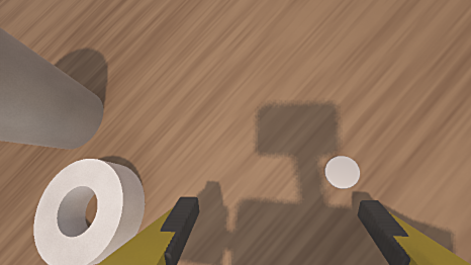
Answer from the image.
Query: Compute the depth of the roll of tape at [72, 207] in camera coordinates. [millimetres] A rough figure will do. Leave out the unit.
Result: 150
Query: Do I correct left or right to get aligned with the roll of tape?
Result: left
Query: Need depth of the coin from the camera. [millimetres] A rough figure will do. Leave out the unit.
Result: 125
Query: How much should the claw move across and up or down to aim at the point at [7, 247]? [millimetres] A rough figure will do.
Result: left 207; down 65
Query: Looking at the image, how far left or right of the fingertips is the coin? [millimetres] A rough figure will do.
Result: right 39
